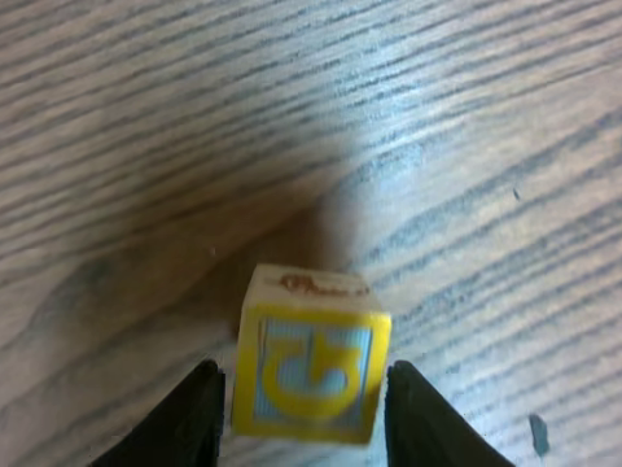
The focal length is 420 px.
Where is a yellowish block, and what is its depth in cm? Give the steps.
Location: (314, 339)
Edges: (239, 347), (385, 365)
Size in the image = √((385 - 239)² + (365 - 347)²) = 147 px
True size ≈ 2.9 cm
Depth = focal length × true size / size in the image = 420 × 2.9 / 147 = 8.3 cm
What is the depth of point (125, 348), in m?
0.12
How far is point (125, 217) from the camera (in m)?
0.11
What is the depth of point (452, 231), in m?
0.11
